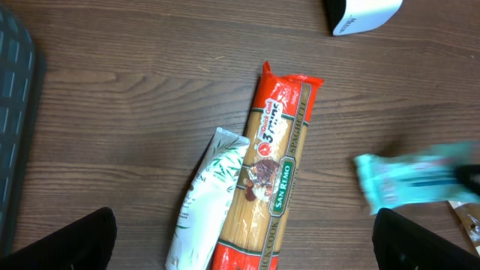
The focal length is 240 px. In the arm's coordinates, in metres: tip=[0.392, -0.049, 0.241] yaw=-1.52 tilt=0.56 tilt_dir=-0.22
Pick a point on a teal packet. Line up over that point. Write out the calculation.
Teal packet: at (410, 178)
Going straight down, the gripper lands at: (212, 176)
Gap right in the picture ≈ 0.259 m
Gap up in the picture ≈ -0.002 m
Picture right, in the arm's axes = (cos(yaw), sin(yaw)) = (cos(-1.52), sin(-1.52)) = (0.051, -0.999)
Picture up, in the arm's axes = (-sin(yaw), cos(yaw)) = (0.999, 0.051)
Move = gap right · picture right + gap up · picture up = 0.259 · (0.051, -0.999) + (-0.002) · (0.999, 0.051) = (0.011, -0.259) m
New position = tip + move = (0.392, -0.049) + (0.011, -0.259) = (0.403, -0.308) m
Length of the move = √(0.011² + (-0.259)²) = 0.259 m
Already lined up (within 0.02 m)? 0.259 ≥ 0.02, so no
